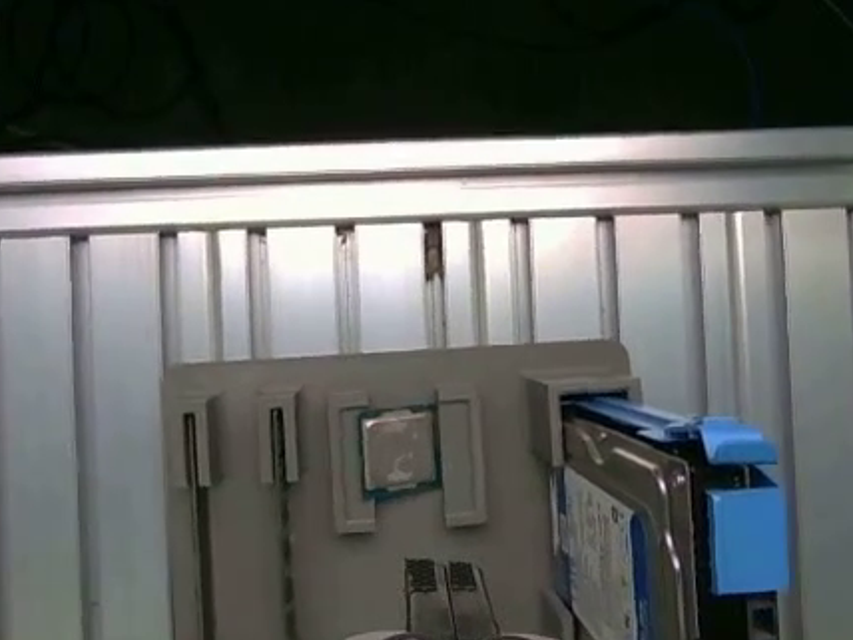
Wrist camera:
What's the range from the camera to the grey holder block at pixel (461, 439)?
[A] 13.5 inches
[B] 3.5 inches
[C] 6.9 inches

[A]

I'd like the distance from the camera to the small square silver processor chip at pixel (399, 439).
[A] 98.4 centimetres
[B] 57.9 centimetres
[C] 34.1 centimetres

[C]

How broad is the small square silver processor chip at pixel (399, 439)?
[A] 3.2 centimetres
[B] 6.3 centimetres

[A]

